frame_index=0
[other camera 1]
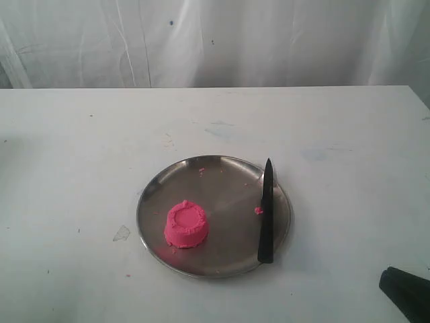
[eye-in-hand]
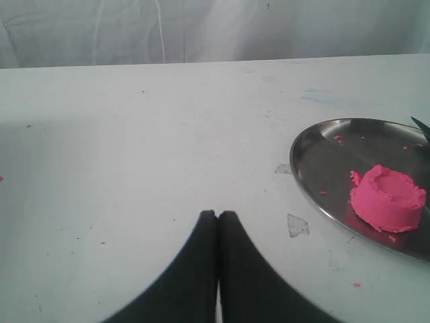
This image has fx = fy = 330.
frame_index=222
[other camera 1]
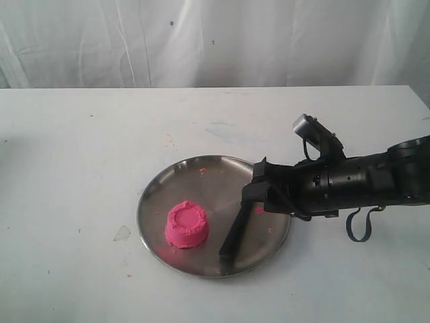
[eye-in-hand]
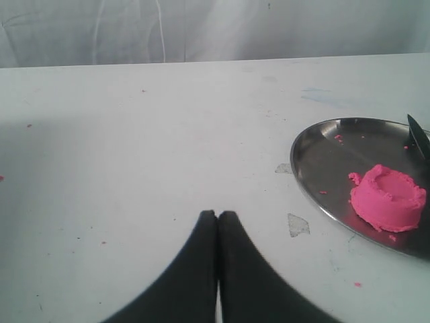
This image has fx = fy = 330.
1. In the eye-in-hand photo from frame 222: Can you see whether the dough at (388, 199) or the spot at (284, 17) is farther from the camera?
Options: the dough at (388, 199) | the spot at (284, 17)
the spot at (284, 17)
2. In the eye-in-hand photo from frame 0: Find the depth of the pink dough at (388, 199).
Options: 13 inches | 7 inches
13 inches
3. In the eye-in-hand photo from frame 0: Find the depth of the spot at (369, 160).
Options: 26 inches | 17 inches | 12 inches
17 inches
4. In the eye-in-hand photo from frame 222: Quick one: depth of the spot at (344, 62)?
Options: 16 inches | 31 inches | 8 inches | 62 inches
31 inches
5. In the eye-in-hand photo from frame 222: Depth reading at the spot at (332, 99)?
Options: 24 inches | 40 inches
24 inches
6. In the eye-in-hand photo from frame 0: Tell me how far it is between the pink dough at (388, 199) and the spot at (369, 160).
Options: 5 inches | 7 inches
5 inches
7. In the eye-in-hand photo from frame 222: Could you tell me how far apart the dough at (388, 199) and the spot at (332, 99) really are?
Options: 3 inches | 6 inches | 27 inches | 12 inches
12 inches
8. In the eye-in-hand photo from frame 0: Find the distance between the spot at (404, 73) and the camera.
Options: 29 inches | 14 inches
29 inches
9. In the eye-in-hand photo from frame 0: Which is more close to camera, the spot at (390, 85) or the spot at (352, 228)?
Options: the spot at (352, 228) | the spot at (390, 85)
the spot at (352, 228)
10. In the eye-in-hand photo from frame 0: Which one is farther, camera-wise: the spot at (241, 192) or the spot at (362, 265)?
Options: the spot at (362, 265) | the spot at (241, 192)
the spot at (241, 192)
